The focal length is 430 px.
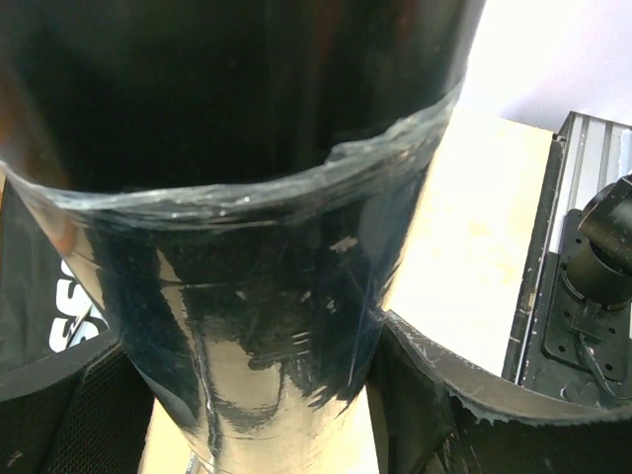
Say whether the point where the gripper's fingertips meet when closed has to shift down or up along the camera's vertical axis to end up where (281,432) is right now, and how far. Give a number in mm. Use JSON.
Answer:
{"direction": "down", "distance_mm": 22}

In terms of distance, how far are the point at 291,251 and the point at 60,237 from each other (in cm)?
3.5

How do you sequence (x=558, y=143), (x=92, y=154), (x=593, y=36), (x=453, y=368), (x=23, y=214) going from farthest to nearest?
(x=558, y=143), (x=593, y=36), (x=23, y=214), (x=453, y=368), (x=92, y=154)

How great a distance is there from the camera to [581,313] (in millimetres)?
428

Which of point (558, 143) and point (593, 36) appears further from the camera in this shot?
point (558, 143)

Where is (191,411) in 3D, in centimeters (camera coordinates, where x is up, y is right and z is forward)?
(-4.1, -2.9, 9.7)

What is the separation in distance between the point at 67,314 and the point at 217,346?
426 mm

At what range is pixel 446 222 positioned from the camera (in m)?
0.514

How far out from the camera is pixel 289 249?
0.063 m

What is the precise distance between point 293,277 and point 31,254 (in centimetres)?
48.8

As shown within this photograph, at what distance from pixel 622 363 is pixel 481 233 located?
183mm

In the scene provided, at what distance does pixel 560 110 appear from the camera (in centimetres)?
63.3

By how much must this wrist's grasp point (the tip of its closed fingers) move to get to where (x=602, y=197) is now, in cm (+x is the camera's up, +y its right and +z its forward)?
(5.8, 24.9, 20.8)

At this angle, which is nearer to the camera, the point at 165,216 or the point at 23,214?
the point at 165,216

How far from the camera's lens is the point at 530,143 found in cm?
60.2

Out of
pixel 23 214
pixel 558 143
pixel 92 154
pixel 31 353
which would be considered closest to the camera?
pixel 92 154

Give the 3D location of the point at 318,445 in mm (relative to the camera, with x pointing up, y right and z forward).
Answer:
(-60, 1, 122)

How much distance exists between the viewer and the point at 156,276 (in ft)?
0.209

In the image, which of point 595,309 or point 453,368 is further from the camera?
point 595,309

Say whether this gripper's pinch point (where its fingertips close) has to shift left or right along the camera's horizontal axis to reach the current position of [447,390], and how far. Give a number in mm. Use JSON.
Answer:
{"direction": "right", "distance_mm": 40}

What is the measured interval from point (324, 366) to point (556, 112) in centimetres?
68.3

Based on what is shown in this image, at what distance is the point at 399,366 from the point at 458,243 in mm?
412

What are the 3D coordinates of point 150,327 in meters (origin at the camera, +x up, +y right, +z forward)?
(-0.016, -0.030, 0.074)

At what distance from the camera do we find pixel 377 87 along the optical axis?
52mm

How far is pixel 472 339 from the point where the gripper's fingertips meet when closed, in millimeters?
334

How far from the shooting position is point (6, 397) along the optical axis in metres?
0.064

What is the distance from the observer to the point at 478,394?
0.252 ft
